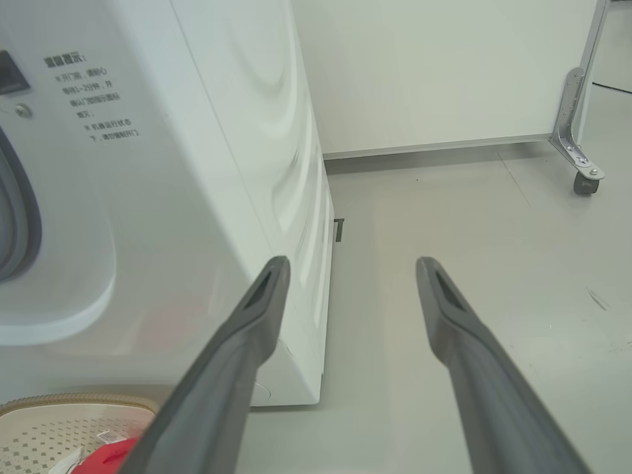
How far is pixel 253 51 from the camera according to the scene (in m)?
0.350

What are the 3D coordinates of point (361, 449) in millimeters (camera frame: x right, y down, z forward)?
(61, 296, 426)

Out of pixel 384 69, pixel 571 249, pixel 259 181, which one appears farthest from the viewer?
pixel 384 69

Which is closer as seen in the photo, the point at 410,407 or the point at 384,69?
the point at 410,407

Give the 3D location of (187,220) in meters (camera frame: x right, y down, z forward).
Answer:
(-0.092, -0.012, 0.239)

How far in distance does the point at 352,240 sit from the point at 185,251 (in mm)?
547

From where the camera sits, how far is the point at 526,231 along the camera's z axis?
0.691 m

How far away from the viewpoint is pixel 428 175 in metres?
0.924

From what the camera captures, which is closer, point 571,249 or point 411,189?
point 571,249

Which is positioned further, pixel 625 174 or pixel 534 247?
pixel 625 174

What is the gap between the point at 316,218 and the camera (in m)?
0.601

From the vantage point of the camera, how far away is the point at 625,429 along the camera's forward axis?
37.5 centimetres

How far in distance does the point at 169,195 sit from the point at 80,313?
0.734ft

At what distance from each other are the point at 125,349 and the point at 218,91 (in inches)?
11.60

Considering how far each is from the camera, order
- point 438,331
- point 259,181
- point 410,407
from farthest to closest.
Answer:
1. point 410,407
2. point 259,181
3. point 438,331

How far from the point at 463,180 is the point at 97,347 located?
866 mm

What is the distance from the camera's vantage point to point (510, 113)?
0.792 meters

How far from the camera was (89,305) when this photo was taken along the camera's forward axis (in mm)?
341

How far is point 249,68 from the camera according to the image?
1.103ft

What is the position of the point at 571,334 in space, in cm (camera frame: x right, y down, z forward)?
(42.3, 16.1, 49.6)

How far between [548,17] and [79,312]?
97.0cm

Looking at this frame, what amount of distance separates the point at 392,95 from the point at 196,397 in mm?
857

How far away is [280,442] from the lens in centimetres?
45.4
